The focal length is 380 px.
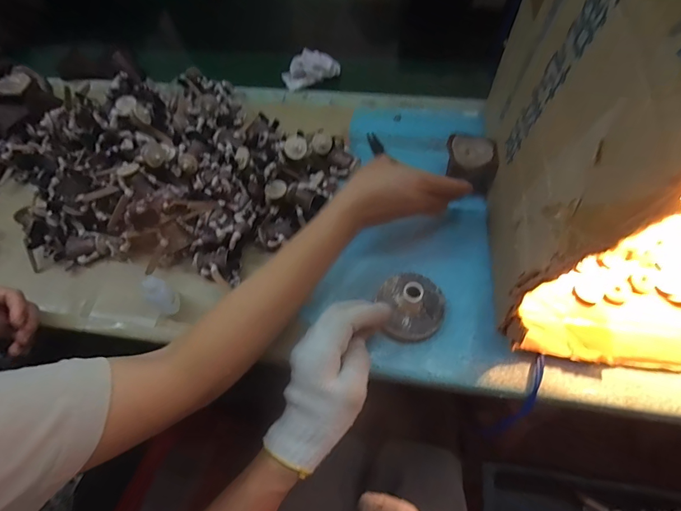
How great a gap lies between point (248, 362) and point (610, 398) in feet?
1.179

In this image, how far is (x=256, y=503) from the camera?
0.336 m

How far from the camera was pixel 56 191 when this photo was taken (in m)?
0.487

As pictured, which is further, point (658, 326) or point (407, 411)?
point (407, 411)

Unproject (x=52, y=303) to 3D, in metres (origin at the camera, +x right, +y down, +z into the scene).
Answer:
(-0.365, 0.062, 0.492)

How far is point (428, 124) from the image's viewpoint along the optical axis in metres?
0.590

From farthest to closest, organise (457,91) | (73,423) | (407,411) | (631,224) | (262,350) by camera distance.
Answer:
(457,91) → (407,411) → (262,350) → (73,423) → (631,224)

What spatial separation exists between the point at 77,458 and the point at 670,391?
20.87 inches

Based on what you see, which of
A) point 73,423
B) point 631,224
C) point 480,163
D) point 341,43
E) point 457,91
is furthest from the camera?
point 341,43

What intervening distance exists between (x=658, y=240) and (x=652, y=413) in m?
0.188

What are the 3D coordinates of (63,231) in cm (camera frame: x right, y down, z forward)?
(-35.9, -3.1, 50.2)

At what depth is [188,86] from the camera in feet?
2.086

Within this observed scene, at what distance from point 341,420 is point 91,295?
0.366m

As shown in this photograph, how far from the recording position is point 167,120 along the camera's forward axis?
1.756 ft

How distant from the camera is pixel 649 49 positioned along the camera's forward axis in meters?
0.236

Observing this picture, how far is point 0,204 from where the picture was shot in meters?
0.561

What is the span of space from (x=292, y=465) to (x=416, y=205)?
0.285 meters

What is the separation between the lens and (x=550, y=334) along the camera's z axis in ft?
1.312

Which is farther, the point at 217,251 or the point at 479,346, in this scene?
the point at 217,251

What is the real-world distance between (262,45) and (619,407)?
0.996 m

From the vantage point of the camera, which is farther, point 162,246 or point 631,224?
point 162,246

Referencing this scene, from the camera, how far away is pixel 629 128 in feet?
0.788

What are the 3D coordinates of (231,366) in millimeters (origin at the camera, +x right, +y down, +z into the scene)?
(-100, 102, 355)
